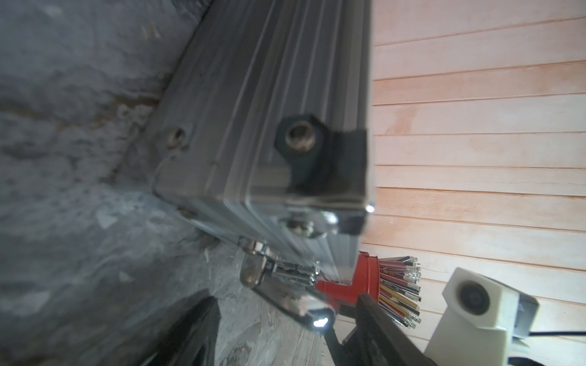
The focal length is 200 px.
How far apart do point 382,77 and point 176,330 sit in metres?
0.564

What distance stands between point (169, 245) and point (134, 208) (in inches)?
0.73

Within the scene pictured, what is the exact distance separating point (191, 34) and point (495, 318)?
0.235m

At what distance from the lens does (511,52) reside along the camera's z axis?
0.409 m

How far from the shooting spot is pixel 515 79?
0.412 meters

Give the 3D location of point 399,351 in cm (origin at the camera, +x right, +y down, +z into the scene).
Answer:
(3.4, 4.7, 6.3)

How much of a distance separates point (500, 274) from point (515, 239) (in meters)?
0.077

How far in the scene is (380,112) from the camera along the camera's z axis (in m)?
0.489

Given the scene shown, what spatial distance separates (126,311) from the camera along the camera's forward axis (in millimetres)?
59

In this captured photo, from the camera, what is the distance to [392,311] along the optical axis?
0.356 metres

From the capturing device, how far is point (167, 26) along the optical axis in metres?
0.067

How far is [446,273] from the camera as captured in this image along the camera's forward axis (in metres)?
0.478

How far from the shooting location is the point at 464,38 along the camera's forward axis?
429 millimetres

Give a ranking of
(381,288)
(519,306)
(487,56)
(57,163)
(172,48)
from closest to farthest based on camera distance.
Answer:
(57,163) → (172,48) → (519,306) → (381,288) → (487,56)

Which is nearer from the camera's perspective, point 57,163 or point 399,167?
point 57,163

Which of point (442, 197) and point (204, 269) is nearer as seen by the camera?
point (204, 269)

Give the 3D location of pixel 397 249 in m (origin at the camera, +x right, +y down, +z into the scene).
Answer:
(0.270, 0.143, 0.505)

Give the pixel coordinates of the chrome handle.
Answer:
(285, 295)
